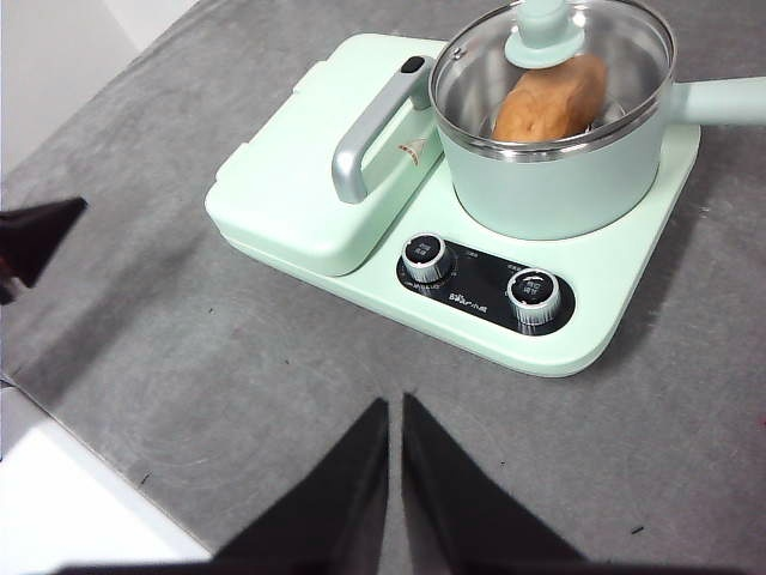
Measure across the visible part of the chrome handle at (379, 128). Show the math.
Actual span ~ 13.3 cm
Opposite edges: (336, 191), (429, 56)
Span in the image = sqrt((429 - 336)**2 + (191 - 56)**2) = 164 px
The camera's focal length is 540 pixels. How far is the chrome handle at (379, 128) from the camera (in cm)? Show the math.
Depth = focal length * actual span / span in the image = 540 * 13.3 / 164 = 43.8 cm
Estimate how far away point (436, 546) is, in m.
0.08
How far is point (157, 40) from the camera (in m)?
0.88
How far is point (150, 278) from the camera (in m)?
0.57
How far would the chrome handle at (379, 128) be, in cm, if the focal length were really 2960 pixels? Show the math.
Depth = focal length * actual span / span in the image = 2960 * 13.3 / 164 = 240.0 cm
